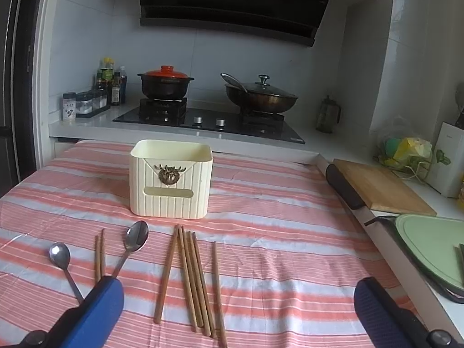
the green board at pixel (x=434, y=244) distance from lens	0.447 m
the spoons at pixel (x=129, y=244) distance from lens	0.442 m
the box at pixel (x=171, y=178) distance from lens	0.511 m
